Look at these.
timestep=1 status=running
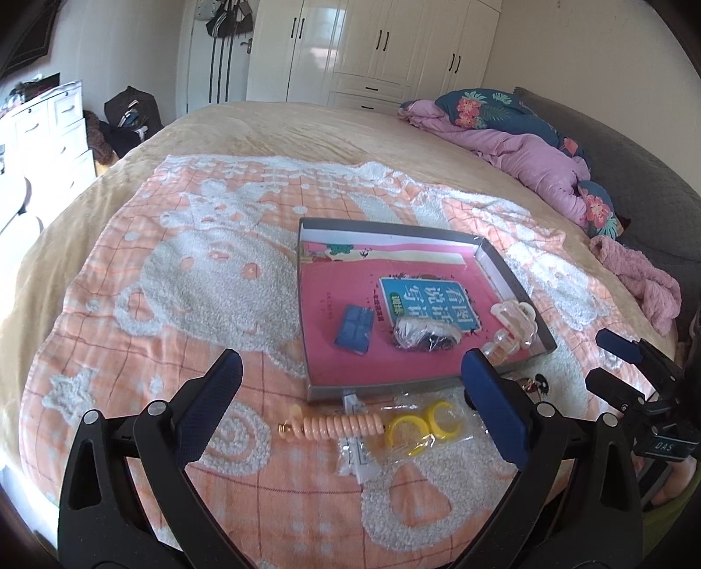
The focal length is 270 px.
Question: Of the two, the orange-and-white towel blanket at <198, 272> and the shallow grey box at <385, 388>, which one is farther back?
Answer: orange-and-white towel blanket

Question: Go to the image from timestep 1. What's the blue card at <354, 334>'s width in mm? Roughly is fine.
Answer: 29

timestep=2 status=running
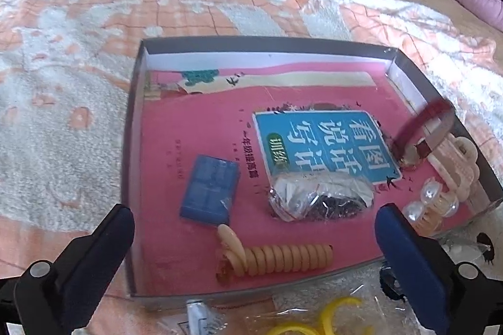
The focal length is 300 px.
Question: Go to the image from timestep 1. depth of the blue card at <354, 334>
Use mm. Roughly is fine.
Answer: 240

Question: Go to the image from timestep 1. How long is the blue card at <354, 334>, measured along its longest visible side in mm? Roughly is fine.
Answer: 45

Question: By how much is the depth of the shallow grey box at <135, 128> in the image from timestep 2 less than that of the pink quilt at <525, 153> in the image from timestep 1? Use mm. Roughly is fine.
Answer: 738

